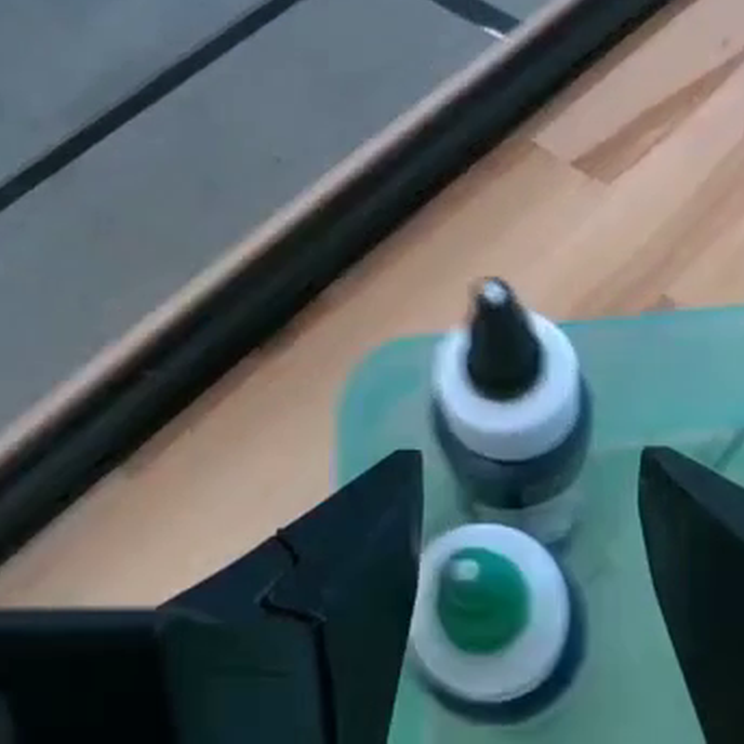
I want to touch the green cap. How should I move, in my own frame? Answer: The fingertips need to go 0.3 inches left, 0.5 inches down and 0.4 inches back.
